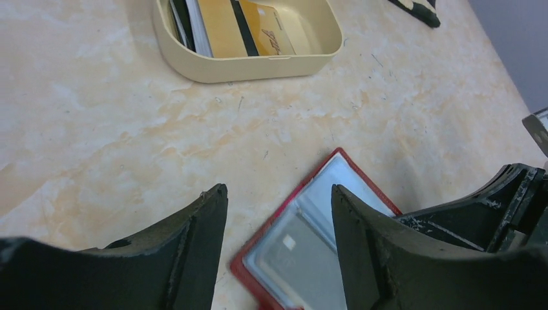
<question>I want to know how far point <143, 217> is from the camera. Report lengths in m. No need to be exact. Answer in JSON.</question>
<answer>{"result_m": 0.21}</answer>
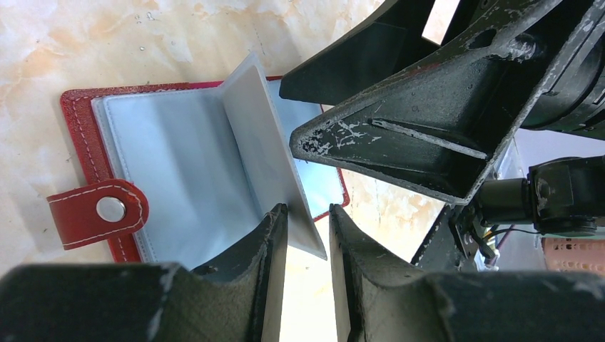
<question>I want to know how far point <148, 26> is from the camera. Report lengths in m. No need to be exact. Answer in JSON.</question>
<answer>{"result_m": 0.16}</answer>
